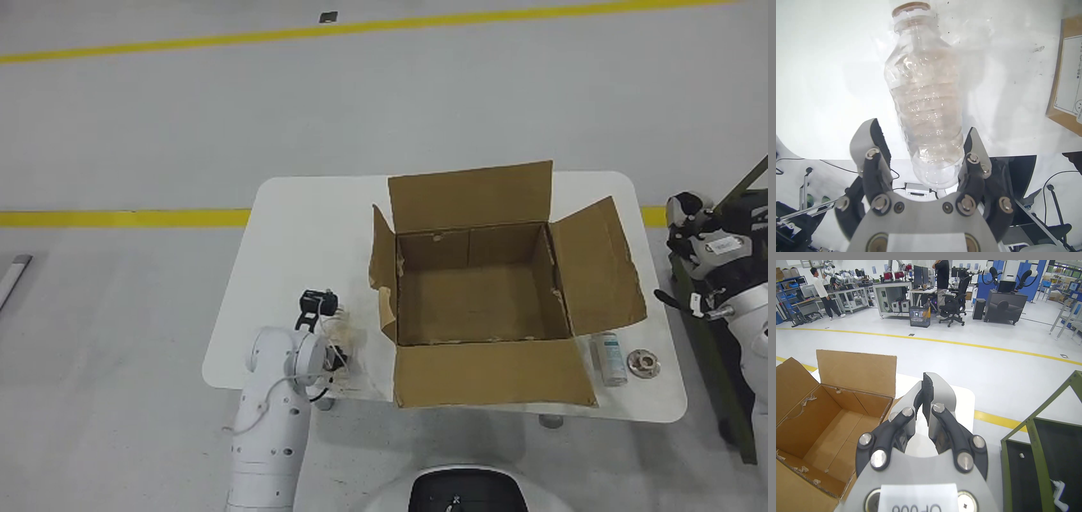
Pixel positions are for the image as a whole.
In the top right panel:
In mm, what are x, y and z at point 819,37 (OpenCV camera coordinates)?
(-121, -103, 117)

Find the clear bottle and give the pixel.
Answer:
(924, 83)

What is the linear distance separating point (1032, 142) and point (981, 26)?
0.169 m

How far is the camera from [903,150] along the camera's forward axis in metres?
0.186

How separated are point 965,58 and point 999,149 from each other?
13.9 centimetres

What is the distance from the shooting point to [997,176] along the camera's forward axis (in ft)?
2.054

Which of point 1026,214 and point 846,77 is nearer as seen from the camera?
point 846,77

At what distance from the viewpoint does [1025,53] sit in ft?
0.361

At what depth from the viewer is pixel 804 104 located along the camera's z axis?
0.524ft

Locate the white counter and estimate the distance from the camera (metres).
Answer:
[824,71], 0.135 metres

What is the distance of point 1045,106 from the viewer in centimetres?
13.4

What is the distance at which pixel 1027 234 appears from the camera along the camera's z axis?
469 millimetres

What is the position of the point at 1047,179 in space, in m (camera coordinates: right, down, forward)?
(0.681, 0.292, 0.573)

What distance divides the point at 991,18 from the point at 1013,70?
56 millimetres

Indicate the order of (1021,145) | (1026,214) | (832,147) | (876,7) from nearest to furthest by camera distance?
1. (876,7)
2. (1021,145)
3. (832,147)
4. (1026,214)

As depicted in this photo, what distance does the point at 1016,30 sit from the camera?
101mm

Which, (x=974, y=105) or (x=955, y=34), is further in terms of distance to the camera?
(x=974, y=105)

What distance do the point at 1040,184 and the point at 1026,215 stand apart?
0.212 meters

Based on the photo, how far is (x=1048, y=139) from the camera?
0.156m
